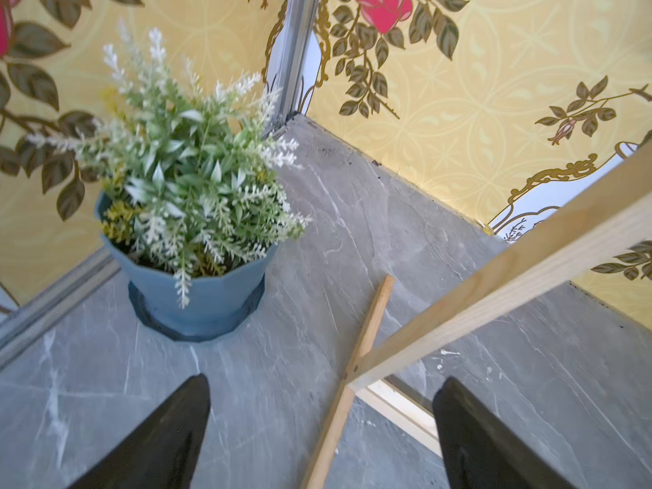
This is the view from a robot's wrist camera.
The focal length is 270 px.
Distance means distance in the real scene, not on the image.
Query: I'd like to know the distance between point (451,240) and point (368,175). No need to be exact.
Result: 0.18 metres
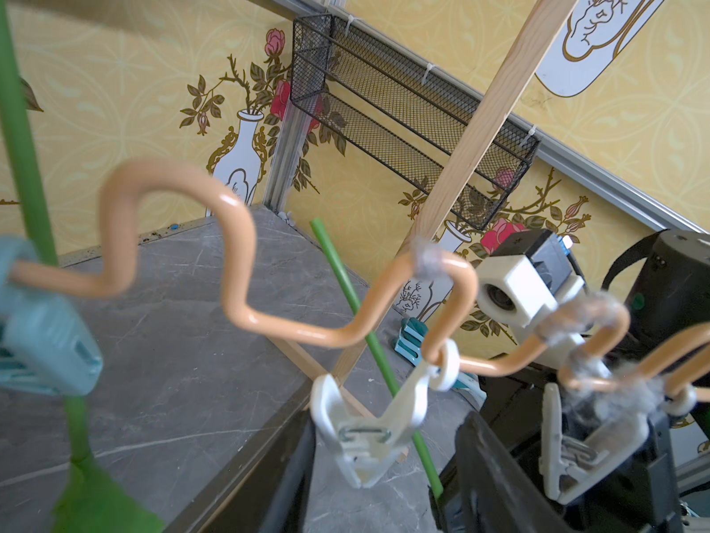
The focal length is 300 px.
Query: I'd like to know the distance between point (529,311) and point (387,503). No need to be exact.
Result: 0.36 metres
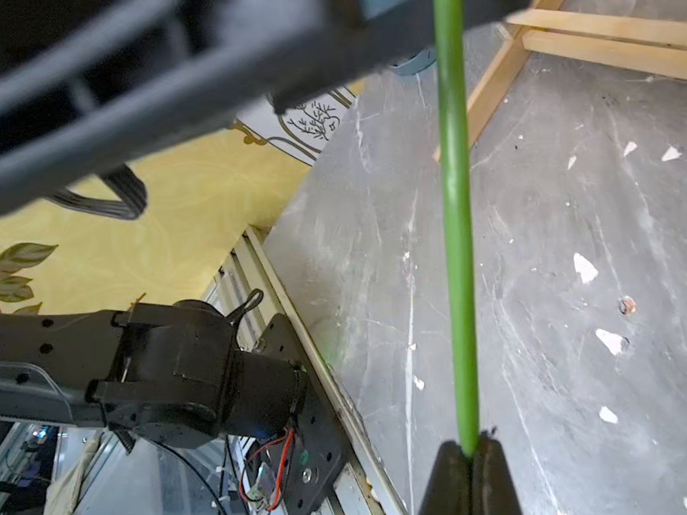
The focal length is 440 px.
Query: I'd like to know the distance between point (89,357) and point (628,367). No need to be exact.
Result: 0.33 metres
